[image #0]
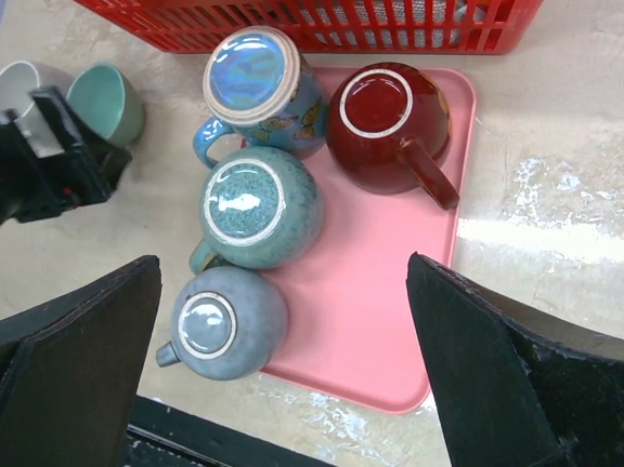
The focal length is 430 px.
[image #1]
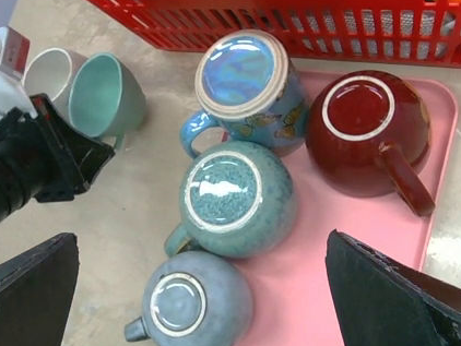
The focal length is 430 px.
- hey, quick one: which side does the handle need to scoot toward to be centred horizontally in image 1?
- left
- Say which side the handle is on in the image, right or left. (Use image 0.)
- right
